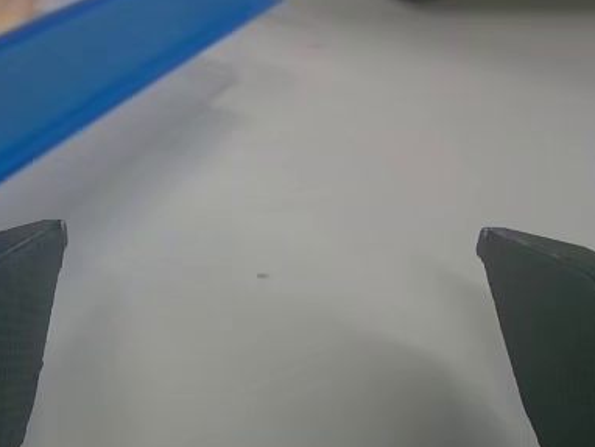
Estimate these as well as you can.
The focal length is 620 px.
Operator: Which is closer: pixel (190, 125), pixel (249, 257)? Tell me briefly.
Robot: Looks like pixel (249, 257).
Operator: how far between pixel (544, 316) and pixel (405, 366)
[mm] No need to be exact. Tell me briefly.
Robot: ~29 millimeters
Operator: Depth check: which is nearer the camera, pixel (405, 366) or pixel (544, 316)? Tell me briefly.
Robot: Pixel (544, 316) is the nearer one.
Operator: Let me know the depth of pixel (136, 89). [mm] No need to be exact. Tell me briefly.
Robot: 137 millimeters, roughly.
Operator: Tell me if pixel (552, 341) is farther away than pixel (449, 362). Write 1 for yes and 0 for no.
Robot: 0
